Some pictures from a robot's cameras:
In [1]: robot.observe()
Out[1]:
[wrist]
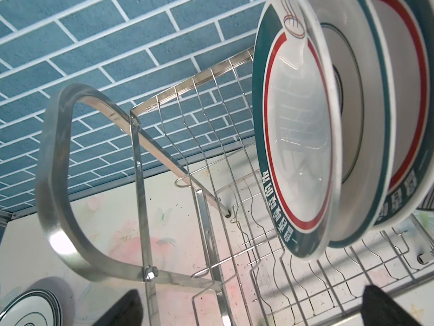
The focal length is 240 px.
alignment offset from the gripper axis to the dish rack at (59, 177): 0.12 metres left, 0.01 metres up.
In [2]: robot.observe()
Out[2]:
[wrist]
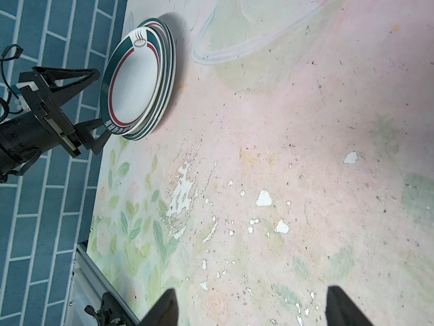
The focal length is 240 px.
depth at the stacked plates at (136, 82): 0.44 metres.
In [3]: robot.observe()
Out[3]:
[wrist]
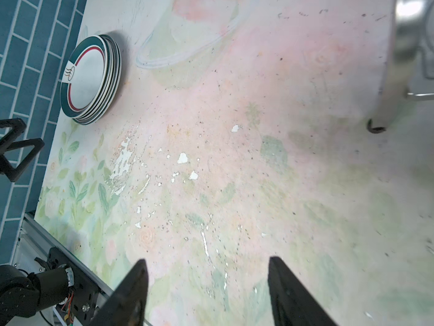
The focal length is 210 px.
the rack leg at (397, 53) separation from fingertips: 0.16 metres.
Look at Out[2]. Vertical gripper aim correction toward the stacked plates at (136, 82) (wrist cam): Up.
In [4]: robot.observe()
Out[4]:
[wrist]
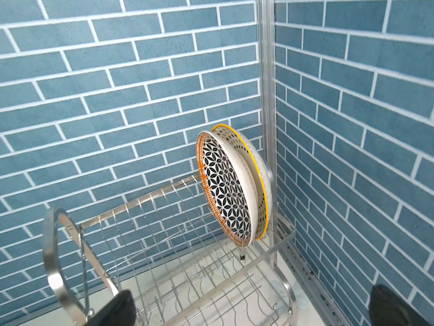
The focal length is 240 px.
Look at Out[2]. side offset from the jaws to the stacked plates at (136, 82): 0.21 metres left.
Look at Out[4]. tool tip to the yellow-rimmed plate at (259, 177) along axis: 0.24 metres.
